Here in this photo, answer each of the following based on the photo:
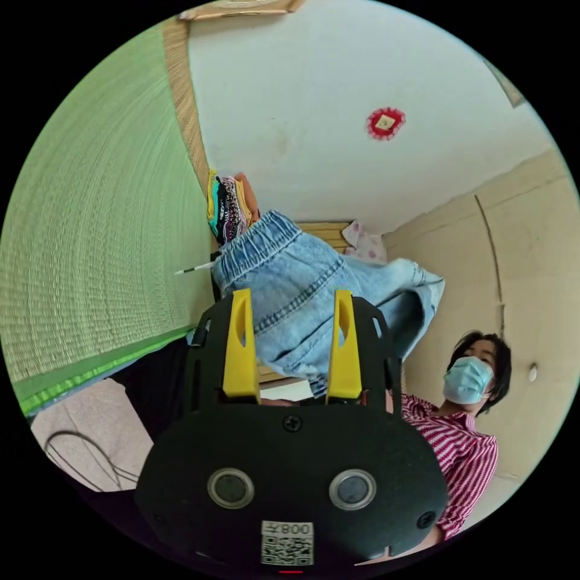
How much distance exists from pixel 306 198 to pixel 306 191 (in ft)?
0.357

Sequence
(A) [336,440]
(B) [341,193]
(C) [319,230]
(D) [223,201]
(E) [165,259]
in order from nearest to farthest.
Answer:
(A) [336,440], (E) [165,259], (D) [223,201], (B) [341,193], (C) [319,230]

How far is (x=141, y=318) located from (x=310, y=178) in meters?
1.338

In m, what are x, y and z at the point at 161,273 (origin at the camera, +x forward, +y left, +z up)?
(0.296, 0.280, 0.047)

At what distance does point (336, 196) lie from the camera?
1.377 metres

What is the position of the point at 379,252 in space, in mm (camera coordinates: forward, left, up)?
(2163, -1217, 597)

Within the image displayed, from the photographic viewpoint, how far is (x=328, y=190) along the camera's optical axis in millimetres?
1288

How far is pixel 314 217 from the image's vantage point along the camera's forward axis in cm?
176.3

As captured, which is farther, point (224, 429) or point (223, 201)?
point (223, 201)

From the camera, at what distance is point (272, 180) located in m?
1.070

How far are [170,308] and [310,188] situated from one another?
1.361 metres

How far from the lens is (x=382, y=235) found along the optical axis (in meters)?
2.351

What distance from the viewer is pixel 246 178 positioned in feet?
3.007

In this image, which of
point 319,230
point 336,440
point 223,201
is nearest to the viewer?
point 336,440

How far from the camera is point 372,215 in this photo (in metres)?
1.772

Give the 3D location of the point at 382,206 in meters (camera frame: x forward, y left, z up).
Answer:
(1.569, -0.995, 0.972)

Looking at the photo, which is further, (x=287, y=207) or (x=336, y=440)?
(x=287, y=207)

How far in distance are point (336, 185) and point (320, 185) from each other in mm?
140

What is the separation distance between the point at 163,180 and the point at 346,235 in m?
1.973

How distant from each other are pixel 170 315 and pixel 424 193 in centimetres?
215.6

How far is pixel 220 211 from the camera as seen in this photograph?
2.774 feet

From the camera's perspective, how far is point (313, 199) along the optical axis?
140.8cm
